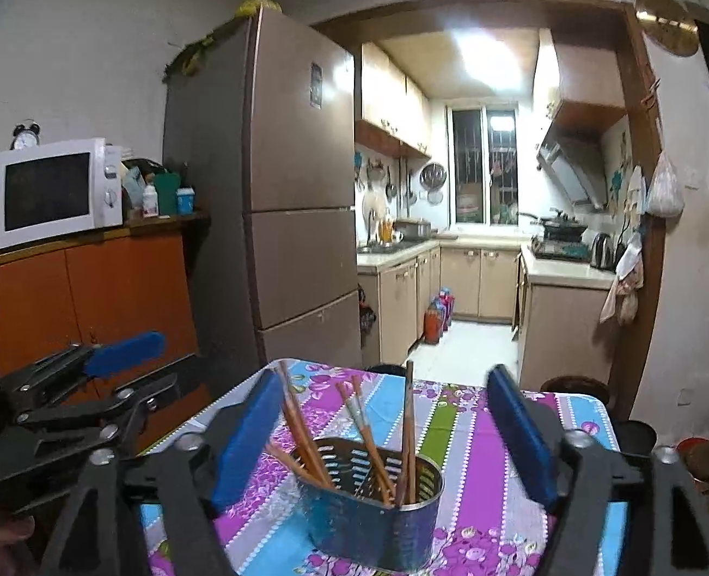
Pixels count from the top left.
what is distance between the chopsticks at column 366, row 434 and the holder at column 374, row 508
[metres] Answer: 0.078
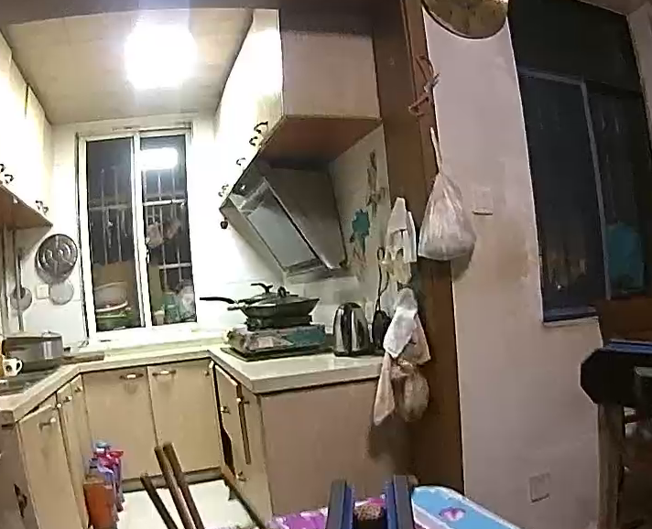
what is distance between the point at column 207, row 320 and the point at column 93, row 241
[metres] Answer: 0.946
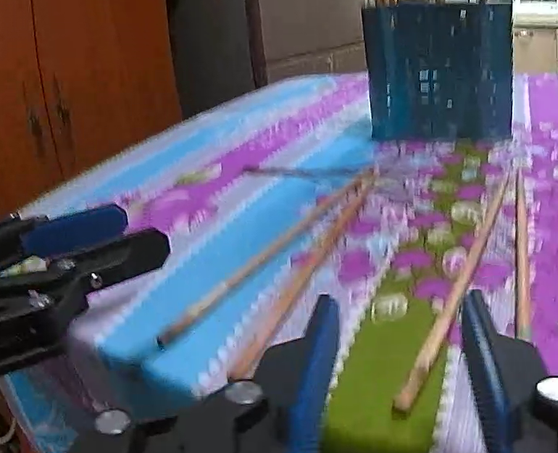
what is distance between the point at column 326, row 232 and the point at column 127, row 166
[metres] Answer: 0.341
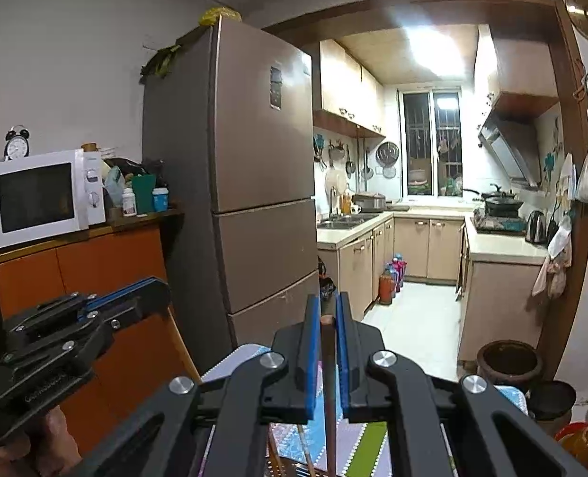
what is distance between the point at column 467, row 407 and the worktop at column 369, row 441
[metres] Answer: 0.526
